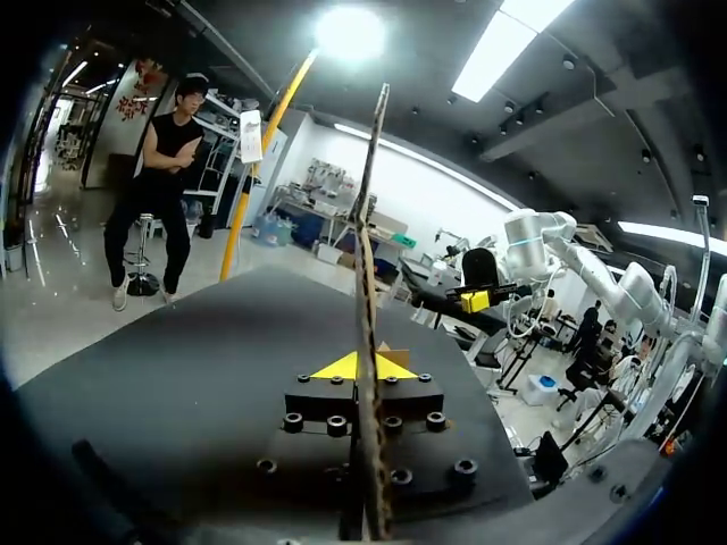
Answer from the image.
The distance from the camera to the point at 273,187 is 420.2 cm.
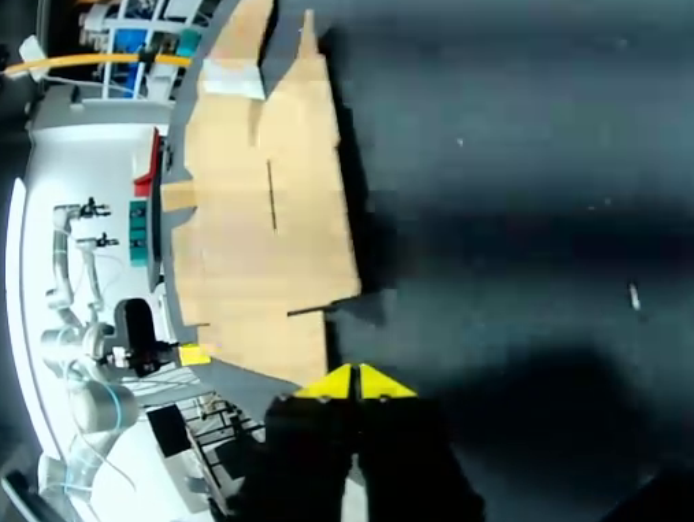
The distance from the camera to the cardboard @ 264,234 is 16.7 cm.
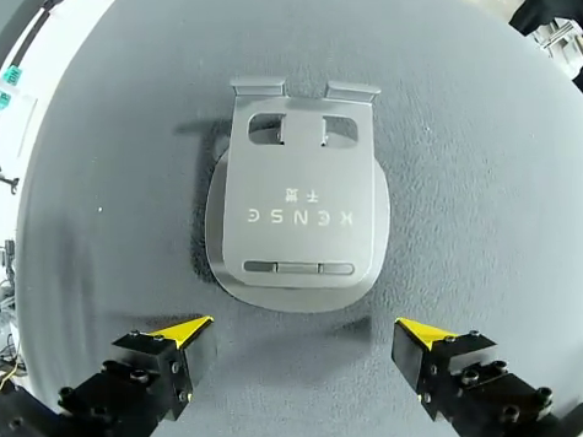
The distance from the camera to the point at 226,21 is 12.4 cm.
